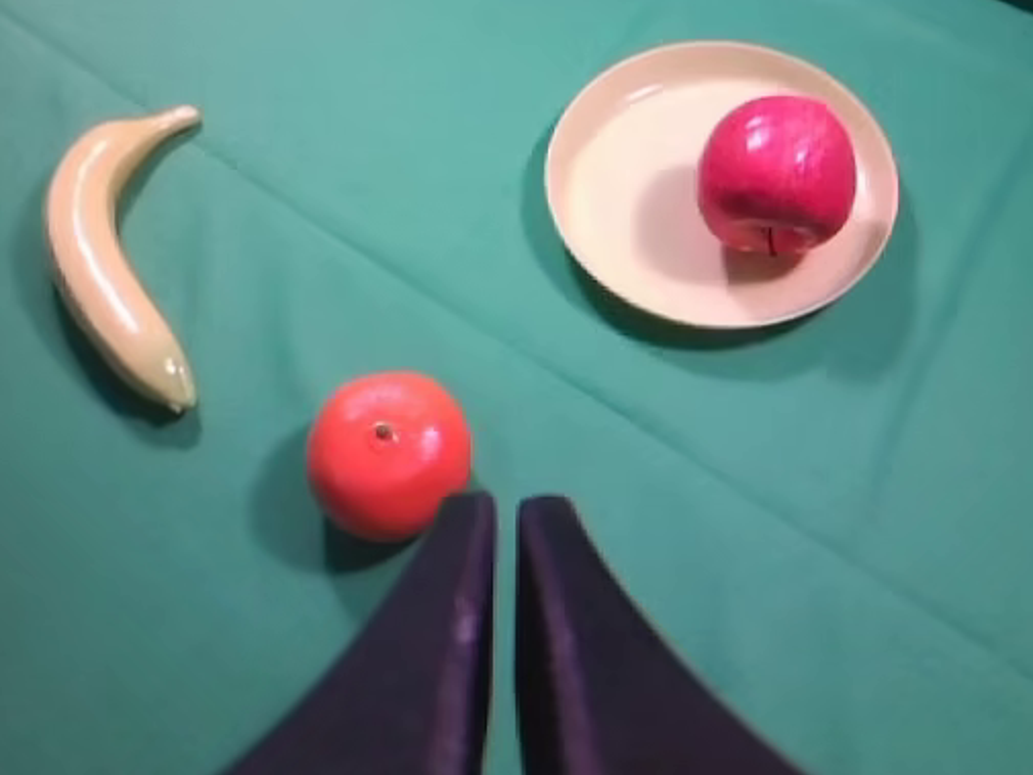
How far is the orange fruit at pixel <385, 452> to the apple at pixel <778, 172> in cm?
20.6

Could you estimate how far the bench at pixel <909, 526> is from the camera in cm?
44.8

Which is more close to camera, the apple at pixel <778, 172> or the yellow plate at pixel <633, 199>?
apple

